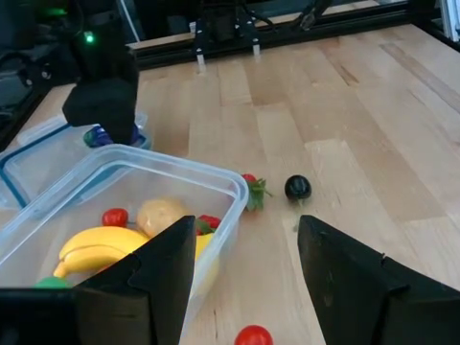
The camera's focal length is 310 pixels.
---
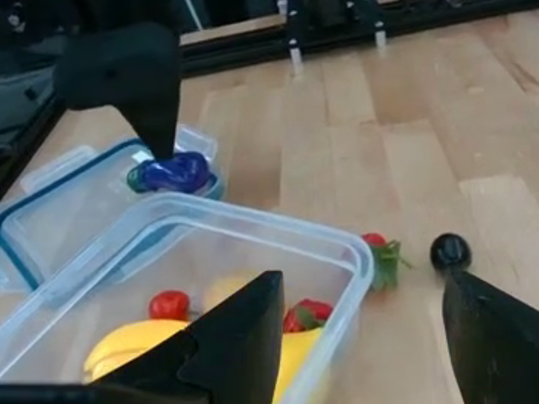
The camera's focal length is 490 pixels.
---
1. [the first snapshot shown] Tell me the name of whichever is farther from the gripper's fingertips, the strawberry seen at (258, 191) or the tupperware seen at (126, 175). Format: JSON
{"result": "tupperware"}
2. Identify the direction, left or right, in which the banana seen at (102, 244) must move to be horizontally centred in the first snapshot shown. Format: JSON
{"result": "right"}
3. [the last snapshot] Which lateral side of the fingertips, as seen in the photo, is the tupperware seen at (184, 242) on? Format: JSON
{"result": "left"}
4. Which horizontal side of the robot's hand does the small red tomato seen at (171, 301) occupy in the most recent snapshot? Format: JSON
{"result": "left"}
